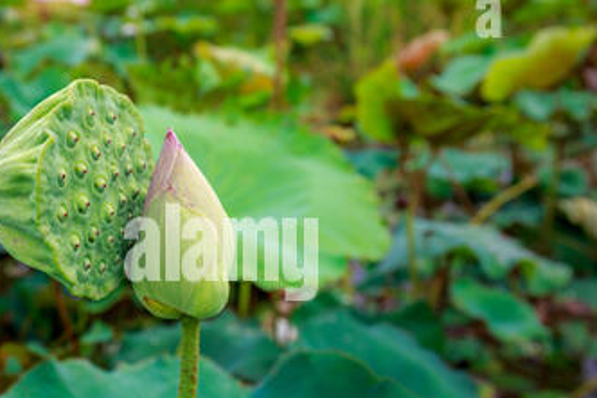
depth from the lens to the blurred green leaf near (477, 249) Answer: 45.7 inches
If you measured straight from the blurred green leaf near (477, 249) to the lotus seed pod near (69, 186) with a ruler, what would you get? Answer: 31.1 inches
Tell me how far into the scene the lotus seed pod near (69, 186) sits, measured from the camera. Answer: 17.9 inches
